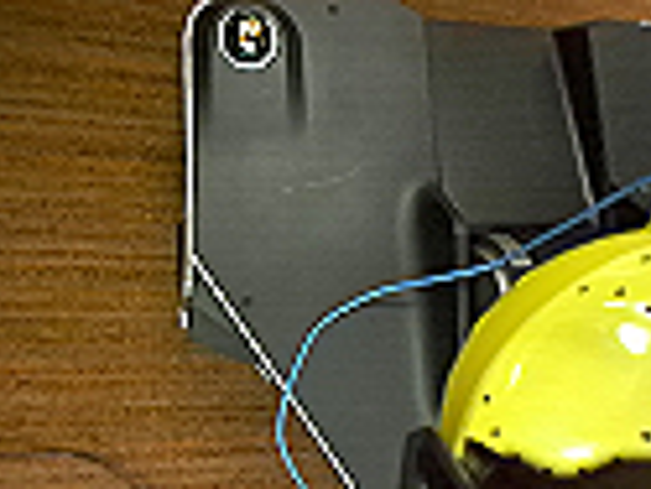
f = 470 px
Where along the depth axis is the spot at pixel (200, 325), counting from the camera?
41.5 centimeters.

What's the z-distance of the spot at pixel (304, 85) from the camera?
44.4 centimeters.

Straight-line distance, the spot at pixel (231, 85) to the spot at pixel (231, 335)?
22.4 centimeters.

the spot at pixel (304, 28) further from lens than the spot at pixel (539, 33)
True or false?
False.

Give the depth of the spot at pixel (231, 85) relative to the camera.
43.3 centimeters.

